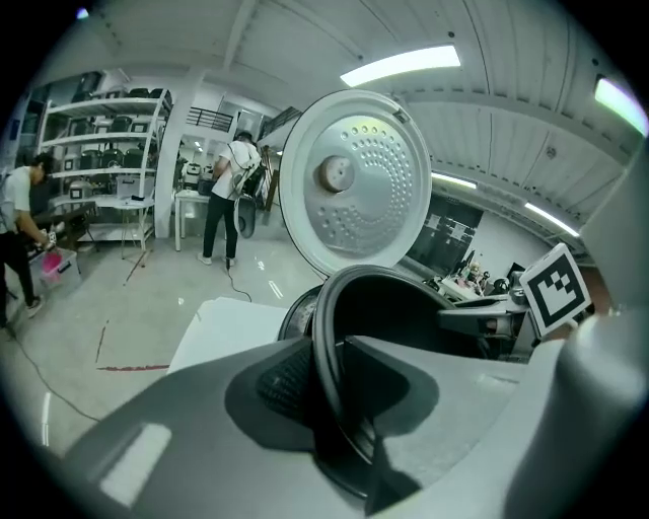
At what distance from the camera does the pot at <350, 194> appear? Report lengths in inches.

About 7.3 inches

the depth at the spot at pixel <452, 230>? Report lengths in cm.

About 384.2 centimeters

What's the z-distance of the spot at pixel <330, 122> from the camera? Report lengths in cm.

About 13.2 centimeters

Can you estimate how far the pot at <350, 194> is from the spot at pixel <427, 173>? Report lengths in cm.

About 16.4 centimeters

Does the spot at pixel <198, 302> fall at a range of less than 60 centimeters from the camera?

No

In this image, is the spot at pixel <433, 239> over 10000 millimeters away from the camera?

No

